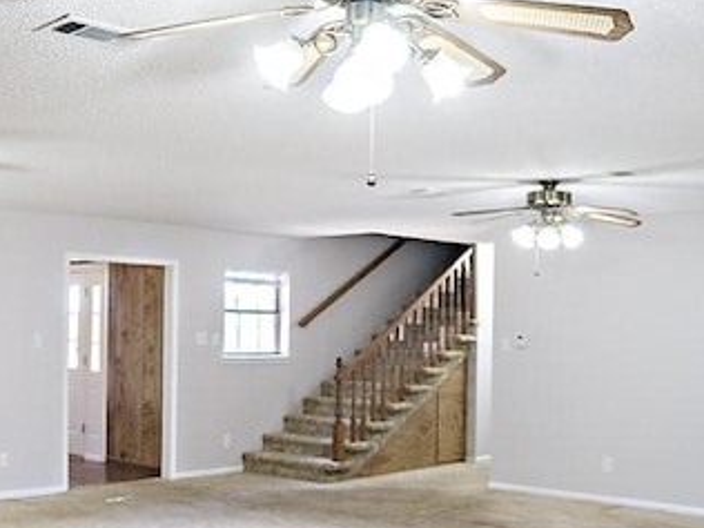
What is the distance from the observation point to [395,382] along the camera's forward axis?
10041 millimetres

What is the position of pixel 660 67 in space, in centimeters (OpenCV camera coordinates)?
(108, -69, 377)

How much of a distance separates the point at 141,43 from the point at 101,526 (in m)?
4.22

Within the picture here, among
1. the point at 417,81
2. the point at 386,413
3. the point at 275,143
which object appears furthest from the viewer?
the point at 386,413

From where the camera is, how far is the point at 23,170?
5.81 m

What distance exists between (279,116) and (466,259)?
639 centimetres

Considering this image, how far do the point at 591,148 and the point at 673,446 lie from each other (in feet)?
11.6

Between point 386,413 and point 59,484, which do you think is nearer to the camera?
point 59,484

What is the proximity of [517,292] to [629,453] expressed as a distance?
162cm

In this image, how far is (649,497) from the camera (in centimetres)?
804

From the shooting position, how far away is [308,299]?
10.3 metres

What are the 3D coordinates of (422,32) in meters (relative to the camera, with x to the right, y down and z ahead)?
(0.18, -0.62, 2.81)

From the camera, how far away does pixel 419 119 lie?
179 inches

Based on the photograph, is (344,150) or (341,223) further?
(341,223)

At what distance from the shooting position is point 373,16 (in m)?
2.54

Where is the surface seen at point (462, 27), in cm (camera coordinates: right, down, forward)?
(34, -74, 329)

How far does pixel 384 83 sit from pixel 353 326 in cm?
832

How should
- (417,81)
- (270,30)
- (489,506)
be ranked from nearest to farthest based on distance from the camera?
1. (270,30)
2. (417,81)
3. (489,506)

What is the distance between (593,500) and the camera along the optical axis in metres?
8.24

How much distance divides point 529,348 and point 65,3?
6449mm

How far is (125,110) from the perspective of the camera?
429 cm

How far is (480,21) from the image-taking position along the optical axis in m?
2.56

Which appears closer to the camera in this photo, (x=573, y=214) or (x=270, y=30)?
(x=270, y=30)
